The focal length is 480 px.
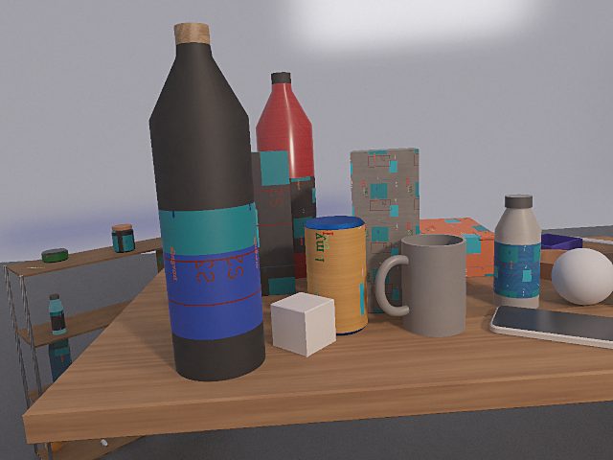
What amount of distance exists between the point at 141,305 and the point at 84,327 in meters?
1.228

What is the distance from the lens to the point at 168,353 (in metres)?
0.499

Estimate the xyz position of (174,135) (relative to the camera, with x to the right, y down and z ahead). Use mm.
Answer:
(-108, -78, 396)

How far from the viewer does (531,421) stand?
1.845m

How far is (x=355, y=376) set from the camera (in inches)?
16.91

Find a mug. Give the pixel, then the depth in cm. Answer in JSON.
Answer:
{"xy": [429, 285], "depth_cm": 49.3}

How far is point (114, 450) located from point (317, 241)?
169.0 cm

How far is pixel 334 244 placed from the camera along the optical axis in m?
0.497

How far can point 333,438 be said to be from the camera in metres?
1.802

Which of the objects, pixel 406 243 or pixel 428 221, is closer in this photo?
pixel 406 243

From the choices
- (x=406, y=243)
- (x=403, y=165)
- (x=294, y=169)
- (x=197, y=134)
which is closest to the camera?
(x=197, y=134)

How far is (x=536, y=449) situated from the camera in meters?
1.678

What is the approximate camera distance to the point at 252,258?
0.440 meters

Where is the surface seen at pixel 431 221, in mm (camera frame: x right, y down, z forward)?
(215, -14, 830)

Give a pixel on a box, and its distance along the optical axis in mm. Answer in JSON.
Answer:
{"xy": [385, 212], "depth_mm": 554}

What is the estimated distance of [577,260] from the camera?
1.806 ft

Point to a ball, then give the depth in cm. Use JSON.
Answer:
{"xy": [582, 276], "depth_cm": 54.1}

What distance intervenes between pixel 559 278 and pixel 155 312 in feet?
1.630

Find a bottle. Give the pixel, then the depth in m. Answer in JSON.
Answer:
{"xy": [207, 216], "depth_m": 0.407}

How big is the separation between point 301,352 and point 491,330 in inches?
7.97

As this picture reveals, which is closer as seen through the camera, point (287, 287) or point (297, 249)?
point (287, 287)
